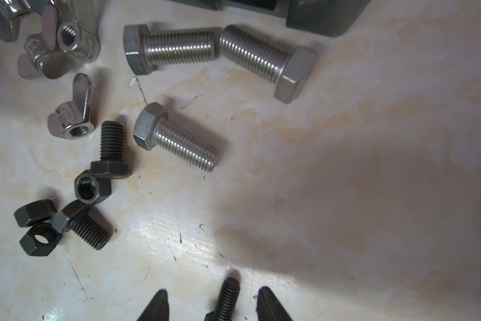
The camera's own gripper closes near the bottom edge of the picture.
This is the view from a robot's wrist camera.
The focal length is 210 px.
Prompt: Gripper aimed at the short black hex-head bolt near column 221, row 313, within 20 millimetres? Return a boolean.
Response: false

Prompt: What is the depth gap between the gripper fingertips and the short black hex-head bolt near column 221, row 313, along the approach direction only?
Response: 2.2 centimetres

